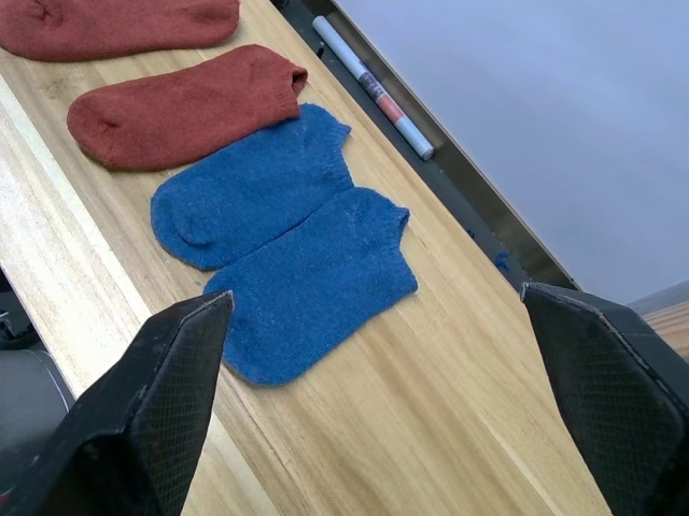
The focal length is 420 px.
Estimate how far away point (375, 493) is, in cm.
26.0
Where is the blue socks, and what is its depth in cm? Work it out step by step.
Pixel: (290, 237)
Edges: (236, 143), (345, 337)
Apparent size = √((345 - 236)² + (337 - 143)²) = 223 px
Physical size ≈ 17.6 cm
Distance = focal length · physical size / apparent size = 420 · 17.6 / 223 = 33.1 cm
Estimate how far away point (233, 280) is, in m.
0.285
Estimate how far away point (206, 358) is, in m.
0.084
